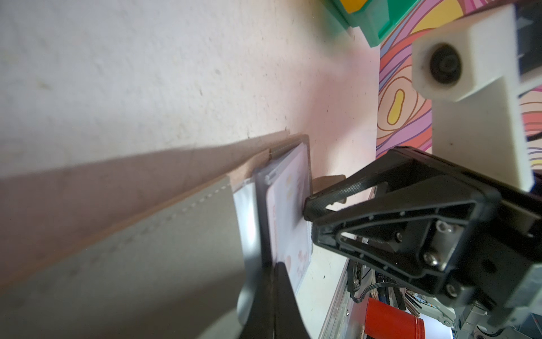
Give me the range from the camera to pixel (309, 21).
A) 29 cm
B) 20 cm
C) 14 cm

C

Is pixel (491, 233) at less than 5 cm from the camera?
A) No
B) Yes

A

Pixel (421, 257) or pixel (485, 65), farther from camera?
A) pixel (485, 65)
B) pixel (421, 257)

B

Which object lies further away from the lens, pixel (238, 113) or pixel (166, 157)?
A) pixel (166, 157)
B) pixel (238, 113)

B

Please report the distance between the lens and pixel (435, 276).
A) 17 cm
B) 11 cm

B

